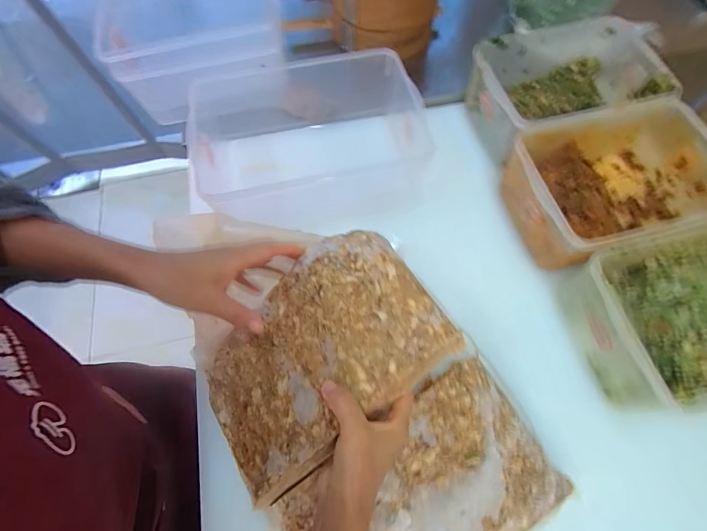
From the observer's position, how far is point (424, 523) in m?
0.340

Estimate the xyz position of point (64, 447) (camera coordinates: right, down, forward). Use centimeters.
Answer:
(-16.0, 10.1, 19.6)

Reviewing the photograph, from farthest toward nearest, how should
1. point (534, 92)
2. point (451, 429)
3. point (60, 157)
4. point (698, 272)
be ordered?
1. point (60, 157)
2. point (534, 92)
3. point (698, 272)
4. point (451, 429)

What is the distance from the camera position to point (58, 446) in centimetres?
19.3

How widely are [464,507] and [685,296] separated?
36.7cm

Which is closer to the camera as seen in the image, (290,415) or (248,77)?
(290,415)

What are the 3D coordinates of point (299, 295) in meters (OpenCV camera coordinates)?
(-0.055, 0.031, 0.354)

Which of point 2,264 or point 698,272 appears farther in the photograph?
point 698,272

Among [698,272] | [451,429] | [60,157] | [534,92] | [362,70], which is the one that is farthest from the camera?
[60,157]

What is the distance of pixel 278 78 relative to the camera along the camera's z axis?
1.813 feet

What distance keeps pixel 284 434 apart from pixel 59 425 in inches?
6.96

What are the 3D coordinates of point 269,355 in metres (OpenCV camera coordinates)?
(-0.086, 0.092, 0.356)

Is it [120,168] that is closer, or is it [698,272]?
[698,272]

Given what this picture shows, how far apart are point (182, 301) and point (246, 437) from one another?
15.7 cm

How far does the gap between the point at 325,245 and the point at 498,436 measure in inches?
10.99

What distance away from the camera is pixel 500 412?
1.257ft

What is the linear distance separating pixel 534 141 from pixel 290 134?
1.302 ft

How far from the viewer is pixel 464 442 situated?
367mm

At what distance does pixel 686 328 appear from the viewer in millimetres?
399

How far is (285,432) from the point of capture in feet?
1.075

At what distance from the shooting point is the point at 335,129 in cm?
62.0

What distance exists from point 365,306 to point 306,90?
0.430 meters

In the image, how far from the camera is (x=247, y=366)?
0.372 metres
